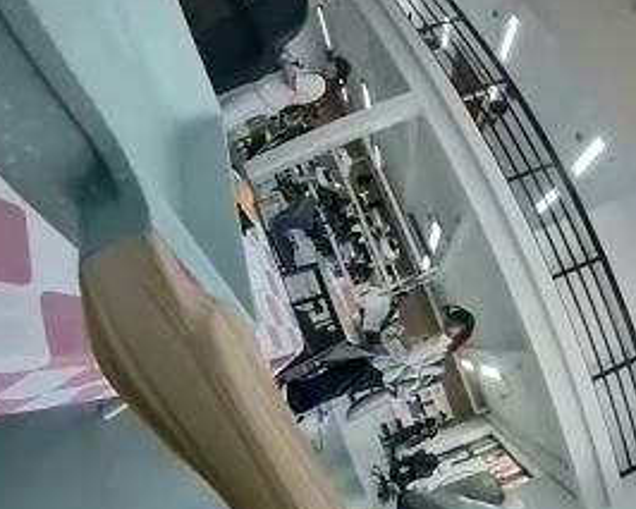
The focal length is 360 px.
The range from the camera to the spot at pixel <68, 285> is 37 centimetres.
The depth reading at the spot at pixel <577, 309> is 348 centimetres.
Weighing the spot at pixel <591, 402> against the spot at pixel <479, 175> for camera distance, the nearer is the spot at pixel <591, 402>.
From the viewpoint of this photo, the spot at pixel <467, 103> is 475 centimetres away.
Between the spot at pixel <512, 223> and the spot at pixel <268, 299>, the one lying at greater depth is the spot at pixel <512, 223>.
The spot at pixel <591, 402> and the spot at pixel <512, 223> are 218 centimetres apart.
